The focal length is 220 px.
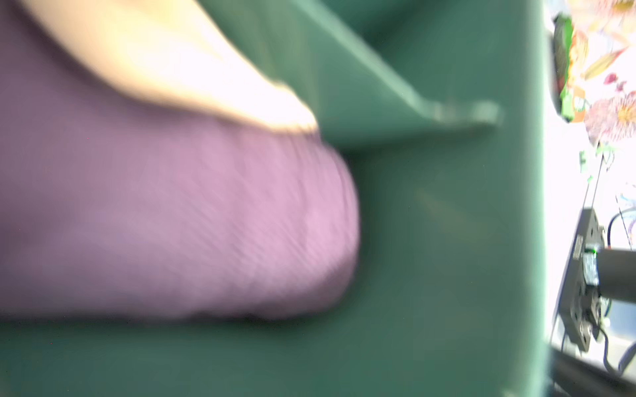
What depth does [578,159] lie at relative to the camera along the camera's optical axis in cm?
36.1

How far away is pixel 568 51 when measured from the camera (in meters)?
0.32

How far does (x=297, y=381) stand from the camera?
6.0cm

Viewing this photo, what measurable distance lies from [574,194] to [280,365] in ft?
1.55

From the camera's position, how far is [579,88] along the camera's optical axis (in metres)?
0.34

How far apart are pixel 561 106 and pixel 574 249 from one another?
0.629 feet

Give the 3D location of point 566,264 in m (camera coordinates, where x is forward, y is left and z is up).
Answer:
(0.287, -0.324, -0.086)

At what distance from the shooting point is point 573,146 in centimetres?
35.5

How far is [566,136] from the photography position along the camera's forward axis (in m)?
0.34

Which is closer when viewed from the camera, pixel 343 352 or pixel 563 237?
pixel 343 352

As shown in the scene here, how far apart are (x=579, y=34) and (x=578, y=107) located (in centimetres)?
10.0

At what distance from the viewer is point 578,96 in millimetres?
352

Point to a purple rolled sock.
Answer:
(172, 223)

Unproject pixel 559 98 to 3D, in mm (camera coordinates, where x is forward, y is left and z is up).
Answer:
(340, -375, 136)

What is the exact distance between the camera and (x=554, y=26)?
35.4cm

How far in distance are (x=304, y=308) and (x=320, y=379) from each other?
2.5cm
